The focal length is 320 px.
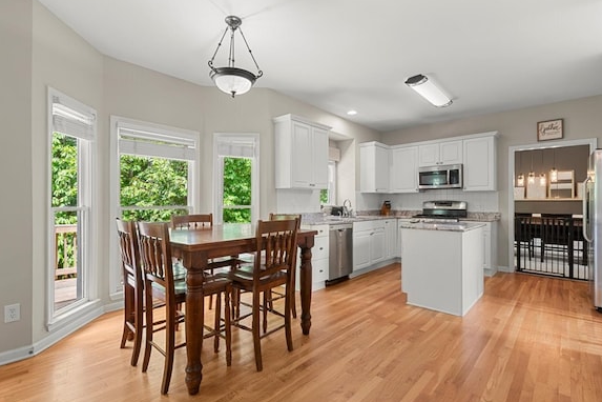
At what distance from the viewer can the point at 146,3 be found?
244cm

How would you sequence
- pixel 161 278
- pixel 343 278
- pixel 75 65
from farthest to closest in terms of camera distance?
1. pixel 343 278
2. pixel 75 65
3. pixel 161 278

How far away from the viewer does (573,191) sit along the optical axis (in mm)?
7389

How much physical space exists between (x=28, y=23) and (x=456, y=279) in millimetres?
4323

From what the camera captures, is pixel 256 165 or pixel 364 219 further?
pixel 364 219

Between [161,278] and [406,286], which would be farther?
[406,286]

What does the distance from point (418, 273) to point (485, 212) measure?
2720 millimetres

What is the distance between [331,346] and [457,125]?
193 inches

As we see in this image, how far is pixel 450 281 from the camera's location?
3290 mm

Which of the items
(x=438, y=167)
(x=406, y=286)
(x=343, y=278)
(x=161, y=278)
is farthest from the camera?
(x=438, y=167)

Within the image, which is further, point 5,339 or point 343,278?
point 343,278

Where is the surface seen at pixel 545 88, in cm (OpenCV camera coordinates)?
(327, -149, 421)

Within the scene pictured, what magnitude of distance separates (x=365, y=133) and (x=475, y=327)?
422cm

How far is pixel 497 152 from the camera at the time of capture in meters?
5.26

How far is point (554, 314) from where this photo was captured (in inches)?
129

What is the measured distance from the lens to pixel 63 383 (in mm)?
2016

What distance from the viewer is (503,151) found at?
5229mm

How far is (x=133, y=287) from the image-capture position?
7.53 ft

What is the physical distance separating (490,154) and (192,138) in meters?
4.58

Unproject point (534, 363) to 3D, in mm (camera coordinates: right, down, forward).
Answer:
(1685, 1173, 2266)

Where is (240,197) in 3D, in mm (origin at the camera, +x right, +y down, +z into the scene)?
(-829, -49, 4291)

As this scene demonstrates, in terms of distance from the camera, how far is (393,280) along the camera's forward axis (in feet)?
15.4

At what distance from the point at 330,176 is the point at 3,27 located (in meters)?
4.70
